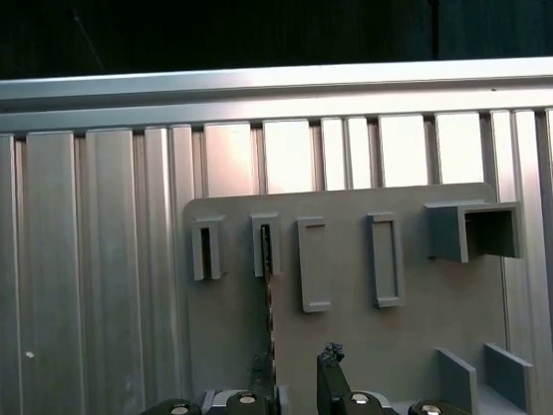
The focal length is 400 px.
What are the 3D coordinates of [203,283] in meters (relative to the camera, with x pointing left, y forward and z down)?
(0.047, 0.256, 0.050)

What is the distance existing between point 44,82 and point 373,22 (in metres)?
1.034

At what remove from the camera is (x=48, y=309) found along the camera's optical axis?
25.5cm

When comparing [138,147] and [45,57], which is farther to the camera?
[45,57]

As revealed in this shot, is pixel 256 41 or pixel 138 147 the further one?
pixel 256 41

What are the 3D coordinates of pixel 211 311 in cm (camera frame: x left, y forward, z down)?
(4.2, 25.6, 6.8)

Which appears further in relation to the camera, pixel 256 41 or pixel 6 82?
pixel 256 41

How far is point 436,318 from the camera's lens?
26.3 centimetres

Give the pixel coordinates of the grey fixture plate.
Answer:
(350, 349)

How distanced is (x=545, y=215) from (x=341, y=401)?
0.776 ft

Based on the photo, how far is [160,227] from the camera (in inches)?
10.28

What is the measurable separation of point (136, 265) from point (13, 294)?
83 millimetres

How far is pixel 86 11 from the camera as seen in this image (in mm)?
1053

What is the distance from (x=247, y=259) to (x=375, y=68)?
0.157 meters

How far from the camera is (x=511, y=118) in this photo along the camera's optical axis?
0.279m

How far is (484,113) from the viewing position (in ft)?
0.913

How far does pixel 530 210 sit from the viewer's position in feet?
0.901

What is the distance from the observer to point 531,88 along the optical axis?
0.916 ft
